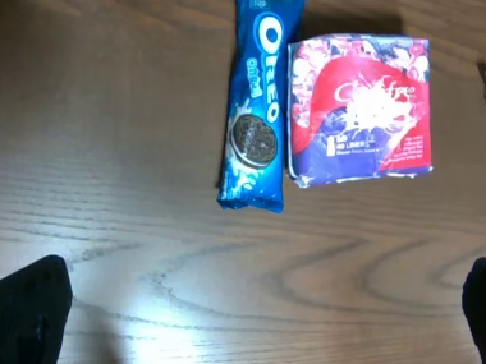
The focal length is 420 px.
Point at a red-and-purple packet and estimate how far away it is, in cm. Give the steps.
Position in the image: (358, 74)
Edge pixels: (358, 34), (360, 178)
Size in the image = √((360 − 358)² + (178 − 34)²) = 144 px
Real size ≈ 12.0 cm
Depth = focal length × real size / size in the image = 420 × 12.0 / 144 = 35.0 cm
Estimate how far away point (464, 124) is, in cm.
45.2
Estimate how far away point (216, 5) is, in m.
0.351
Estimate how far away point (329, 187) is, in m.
0.404
